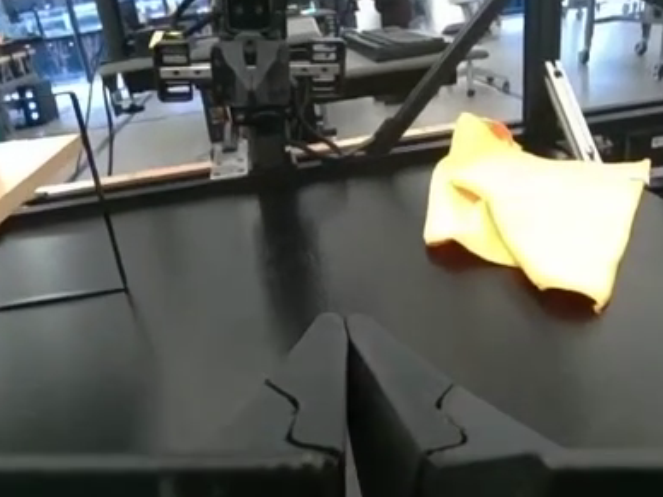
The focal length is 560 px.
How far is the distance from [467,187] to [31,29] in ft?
17.793

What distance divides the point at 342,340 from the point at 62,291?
499 mm

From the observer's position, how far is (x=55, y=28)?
188.44 inches

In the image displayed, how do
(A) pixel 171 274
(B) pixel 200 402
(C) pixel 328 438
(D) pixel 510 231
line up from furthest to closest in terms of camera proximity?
1. (A) pixel 171 274
2. (D) pixel 510 231
3. (B) pixel 200 402
4. (C) pixel 328 438

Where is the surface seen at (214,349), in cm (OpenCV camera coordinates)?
(-8.7, 7.4, 40.3)

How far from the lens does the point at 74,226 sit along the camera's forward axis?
0.671 meters

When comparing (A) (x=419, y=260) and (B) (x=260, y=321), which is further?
(A) (x=419, y=260)

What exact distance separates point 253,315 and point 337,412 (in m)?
0.379

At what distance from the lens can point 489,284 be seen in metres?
0.440

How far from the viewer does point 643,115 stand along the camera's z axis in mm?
757

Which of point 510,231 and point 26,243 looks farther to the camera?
point 26,243

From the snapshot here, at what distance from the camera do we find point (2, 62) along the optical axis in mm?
4803

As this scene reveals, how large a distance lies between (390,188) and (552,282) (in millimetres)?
286

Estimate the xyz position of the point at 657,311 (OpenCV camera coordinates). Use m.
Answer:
(0.218, 0.042, 0.384)

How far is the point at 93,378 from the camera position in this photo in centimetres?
38.7

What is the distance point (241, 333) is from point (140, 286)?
0.145 m

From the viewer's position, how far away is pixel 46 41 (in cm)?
475.0

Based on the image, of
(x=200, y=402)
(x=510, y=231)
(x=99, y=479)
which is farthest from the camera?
(x=510, y=231)

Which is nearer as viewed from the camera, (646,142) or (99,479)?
(99,479)

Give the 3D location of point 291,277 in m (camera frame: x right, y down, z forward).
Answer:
(-0.036, 0.026, 0.489)

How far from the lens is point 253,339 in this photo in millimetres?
409

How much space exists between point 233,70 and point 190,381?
0.901 feet

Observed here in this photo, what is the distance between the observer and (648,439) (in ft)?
0.948
